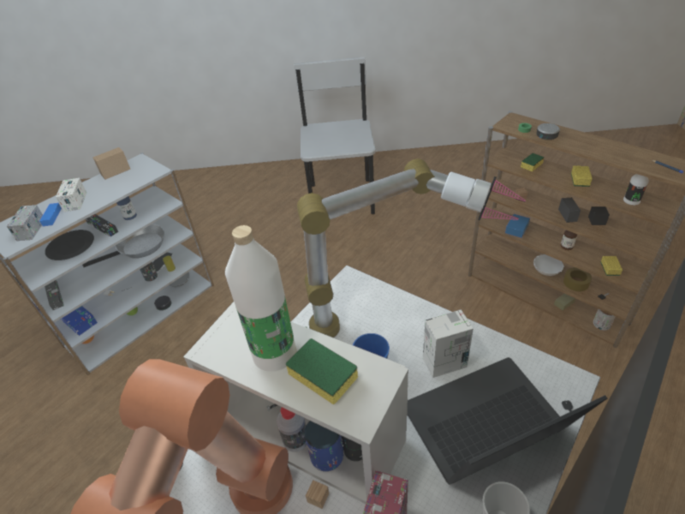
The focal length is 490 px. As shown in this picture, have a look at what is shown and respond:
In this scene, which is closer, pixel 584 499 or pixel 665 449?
pixel 584 499

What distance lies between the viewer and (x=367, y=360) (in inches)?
37.31

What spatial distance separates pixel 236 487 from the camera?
37.45 inches

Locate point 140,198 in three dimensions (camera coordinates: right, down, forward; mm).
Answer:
(-1004, -292, 2453)

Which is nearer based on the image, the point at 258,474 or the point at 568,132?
the point at 258,474

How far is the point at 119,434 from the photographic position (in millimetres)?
2135

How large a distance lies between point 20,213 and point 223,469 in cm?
164.0

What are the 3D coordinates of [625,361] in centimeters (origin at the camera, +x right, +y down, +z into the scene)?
(127.6, 47.3, 222.1)

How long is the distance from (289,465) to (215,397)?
19.29 inches

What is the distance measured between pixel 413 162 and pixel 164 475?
0.915 meters

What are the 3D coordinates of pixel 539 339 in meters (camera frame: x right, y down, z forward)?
(0.935, 0.393, 2.345)

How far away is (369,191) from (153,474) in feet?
2.431

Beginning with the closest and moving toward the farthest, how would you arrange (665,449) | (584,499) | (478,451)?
(584,499), (478,451), (665,449)

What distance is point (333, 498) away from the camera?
102.7cm

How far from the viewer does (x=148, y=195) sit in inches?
97.07

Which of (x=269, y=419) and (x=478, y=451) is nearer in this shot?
(x=478, y=451)

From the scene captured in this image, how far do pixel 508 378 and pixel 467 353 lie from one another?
114 millimetres

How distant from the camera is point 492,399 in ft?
3.785

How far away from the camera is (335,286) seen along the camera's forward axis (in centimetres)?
148.3

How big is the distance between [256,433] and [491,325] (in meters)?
1.598

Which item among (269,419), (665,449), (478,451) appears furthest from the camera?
(665,449)

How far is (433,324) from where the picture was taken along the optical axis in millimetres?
1153

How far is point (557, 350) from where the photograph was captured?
2.291m
